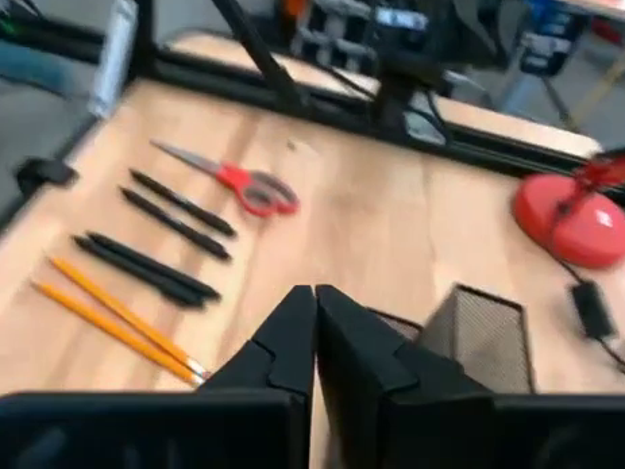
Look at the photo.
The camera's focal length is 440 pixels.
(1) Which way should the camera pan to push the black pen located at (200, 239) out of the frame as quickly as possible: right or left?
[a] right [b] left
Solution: a
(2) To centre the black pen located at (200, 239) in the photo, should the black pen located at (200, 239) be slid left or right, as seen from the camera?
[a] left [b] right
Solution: b
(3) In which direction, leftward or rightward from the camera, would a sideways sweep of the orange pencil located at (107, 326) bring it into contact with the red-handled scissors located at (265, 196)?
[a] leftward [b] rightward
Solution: b
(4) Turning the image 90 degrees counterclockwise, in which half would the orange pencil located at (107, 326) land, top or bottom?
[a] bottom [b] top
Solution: a
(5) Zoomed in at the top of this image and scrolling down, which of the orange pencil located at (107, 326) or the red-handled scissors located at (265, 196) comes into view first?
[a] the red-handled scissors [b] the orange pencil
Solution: a
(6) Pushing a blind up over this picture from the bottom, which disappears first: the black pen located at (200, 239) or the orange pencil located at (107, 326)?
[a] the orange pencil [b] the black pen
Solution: a
